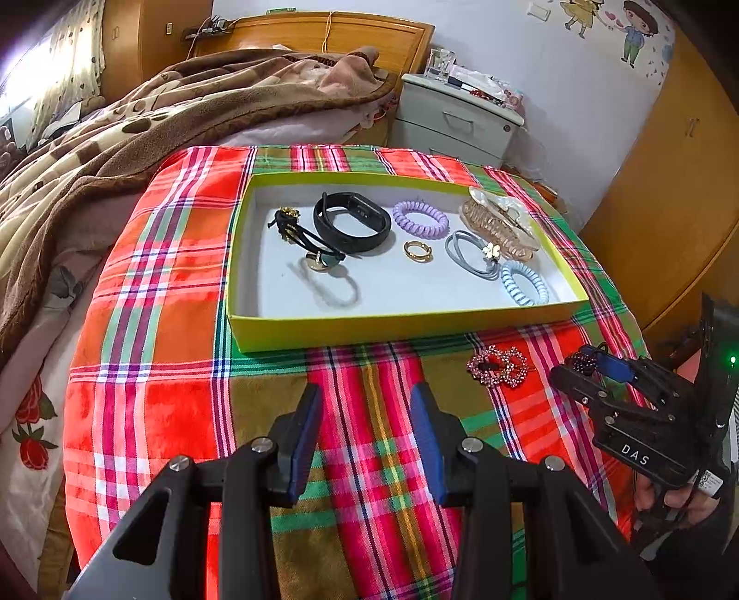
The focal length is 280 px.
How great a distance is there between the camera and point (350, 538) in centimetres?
10.5

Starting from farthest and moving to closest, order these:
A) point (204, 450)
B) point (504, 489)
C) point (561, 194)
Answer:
point (561, 194), point (204, 450), point (504, 489)

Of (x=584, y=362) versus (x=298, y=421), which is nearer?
(x=298, y=421)

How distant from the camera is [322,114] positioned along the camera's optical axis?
49.2 cm

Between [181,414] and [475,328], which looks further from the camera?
[475,328]

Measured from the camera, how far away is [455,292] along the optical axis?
0.205m

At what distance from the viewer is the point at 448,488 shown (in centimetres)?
6.5

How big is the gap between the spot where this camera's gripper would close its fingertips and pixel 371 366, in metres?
0.029

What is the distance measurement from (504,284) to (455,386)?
111 millimetres

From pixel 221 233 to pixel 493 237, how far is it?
242 mm

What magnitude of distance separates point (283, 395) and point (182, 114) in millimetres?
490

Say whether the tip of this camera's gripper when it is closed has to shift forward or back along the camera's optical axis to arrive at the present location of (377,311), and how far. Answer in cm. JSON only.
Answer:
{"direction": "forward", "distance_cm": 5.0}

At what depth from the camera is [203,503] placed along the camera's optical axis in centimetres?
6.0

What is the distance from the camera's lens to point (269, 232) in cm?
20.7

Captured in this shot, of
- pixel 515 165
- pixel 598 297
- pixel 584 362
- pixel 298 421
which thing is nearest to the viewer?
pixel 298 421

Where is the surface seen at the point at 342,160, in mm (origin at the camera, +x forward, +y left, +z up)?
(295, 27, 183)

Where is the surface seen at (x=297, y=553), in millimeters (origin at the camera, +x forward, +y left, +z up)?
(96, 32, -110)

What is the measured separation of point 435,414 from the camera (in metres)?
0.094

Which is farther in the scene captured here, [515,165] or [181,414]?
[515,165]

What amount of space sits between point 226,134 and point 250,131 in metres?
0.047

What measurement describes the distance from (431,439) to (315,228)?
0.176 meters

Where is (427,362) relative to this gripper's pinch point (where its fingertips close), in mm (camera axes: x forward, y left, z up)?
(36, -37, 8)

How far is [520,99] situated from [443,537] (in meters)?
1.291

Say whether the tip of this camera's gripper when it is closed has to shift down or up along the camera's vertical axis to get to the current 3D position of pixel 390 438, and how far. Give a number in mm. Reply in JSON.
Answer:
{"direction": "down", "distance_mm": 29}

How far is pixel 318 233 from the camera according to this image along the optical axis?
0.210 meters

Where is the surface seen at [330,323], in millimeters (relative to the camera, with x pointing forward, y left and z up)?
(138, 17, -3)

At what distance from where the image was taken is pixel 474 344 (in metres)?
0.181
